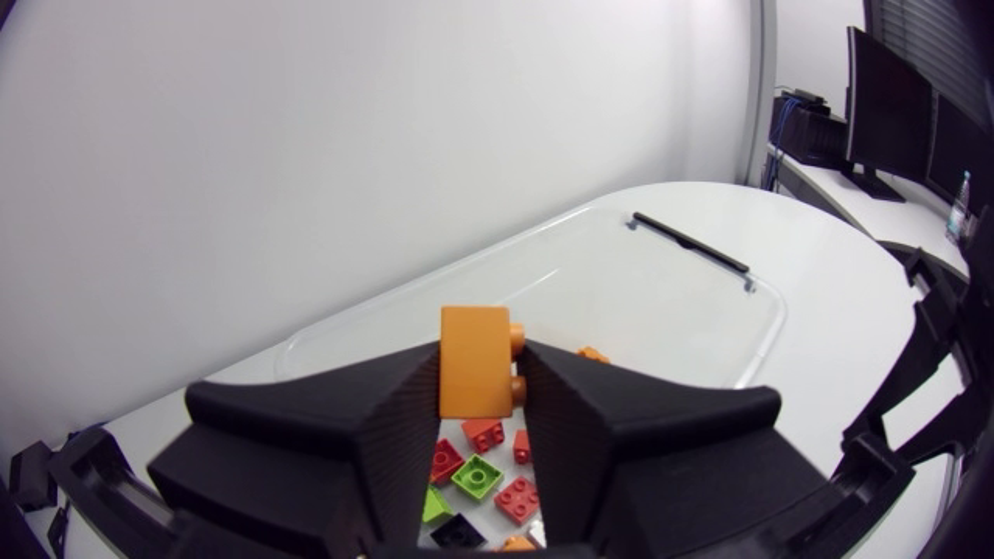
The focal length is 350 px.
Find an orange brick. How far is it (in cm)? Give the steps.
Location: (476, 361)
Opposite edges: (482, 306), (482, 420)
Apparent size = 420 - 306 = 114 px
Real size ≈ 3.3 cm
Distance = focal length × real size / apparent size = 350 × 3.3 / 114 = 10.1 cm
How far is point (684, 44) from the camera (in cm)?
68.6
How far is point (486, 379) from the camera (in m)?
0.093
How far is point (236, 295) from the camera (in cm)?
38.7
